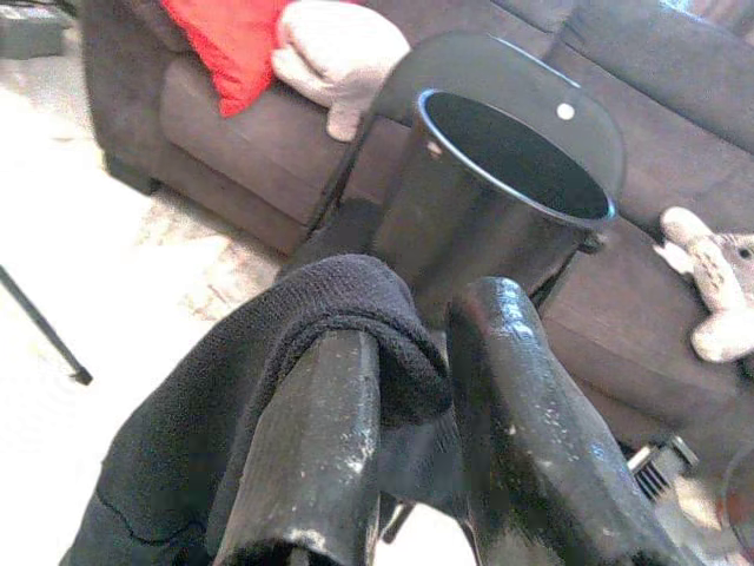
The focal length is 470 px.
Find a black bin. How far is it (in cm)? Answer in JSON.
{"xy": [488, 199], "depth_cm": 53.6}
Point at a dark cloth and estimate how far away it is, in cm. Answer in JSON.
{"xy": [160, 504], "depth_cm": 13.9}
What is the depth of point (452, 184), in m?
0.55
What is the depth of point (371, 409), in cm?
6.2
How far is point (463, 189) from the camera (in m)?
0.55
